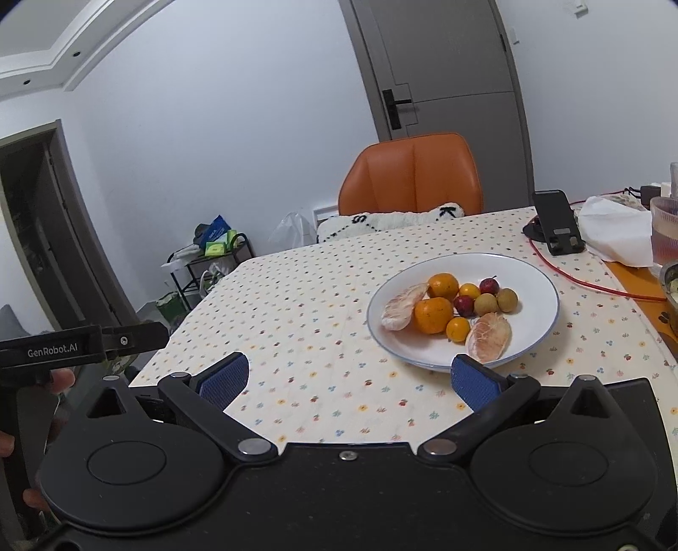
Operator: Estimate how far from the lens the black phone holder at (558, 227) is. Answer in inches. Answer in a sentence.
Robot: The depth is 16.0 inches.
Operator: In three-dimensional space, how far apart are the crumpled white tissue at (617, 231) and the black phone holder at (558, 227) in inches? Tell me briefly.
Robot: Estimated: 4.1 inches.
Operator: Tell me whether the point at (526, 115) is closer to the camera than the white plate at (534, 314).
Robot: Nope
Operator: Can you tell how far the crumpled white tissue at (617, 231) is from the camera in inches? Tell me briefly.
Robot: 12.3 inches.
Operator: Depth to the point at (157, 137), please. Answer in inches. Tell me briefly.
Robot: 70.4 inches, roughly.
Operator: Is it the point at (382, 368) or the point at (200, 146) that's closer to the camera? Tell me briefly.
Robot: Should be the point at (382, 368).
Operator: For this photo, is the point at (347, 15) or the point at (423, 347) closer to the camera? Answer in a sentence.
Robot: That's the point at (423, 347).
